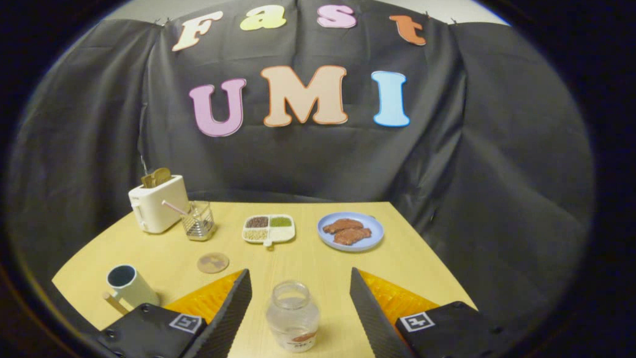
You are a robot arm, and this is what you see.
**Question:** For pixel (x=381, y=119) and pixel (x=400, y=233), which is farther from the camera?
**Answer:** pixel (x=381, y=119)

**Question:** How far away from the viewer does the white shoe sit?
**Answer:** I can't tell, because I don't see any white shoe.

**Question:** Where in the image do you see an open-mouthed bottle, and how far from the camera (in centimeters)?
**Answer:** (x=293, y=316), 15.2 centimeters

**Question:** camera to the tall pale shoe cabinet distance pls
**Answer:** I can't spot any tall pale shoe cabinet.

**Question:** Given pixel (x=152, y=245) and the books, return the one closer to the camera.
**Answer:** I can't find the books in this picture.

